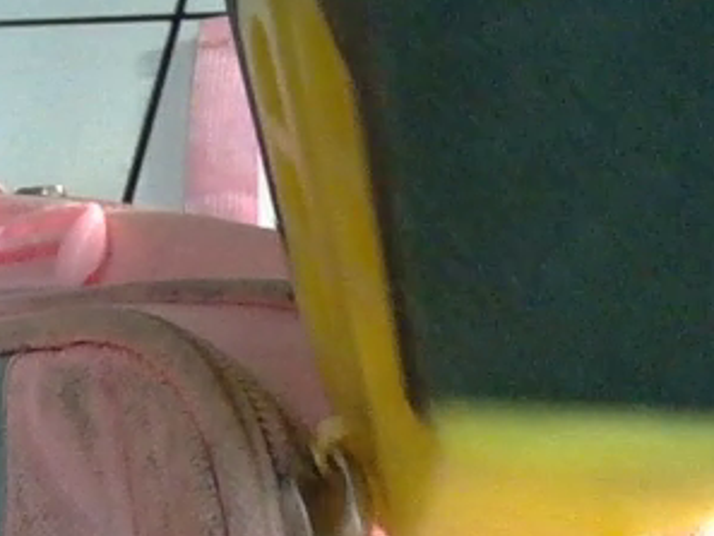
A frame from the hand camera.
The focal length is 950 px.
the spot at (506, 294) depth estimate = 65 mm.
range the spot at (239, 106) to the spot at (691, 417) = 265 mm.
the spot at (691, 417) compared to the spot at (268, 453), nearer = The spot at (691, 417).
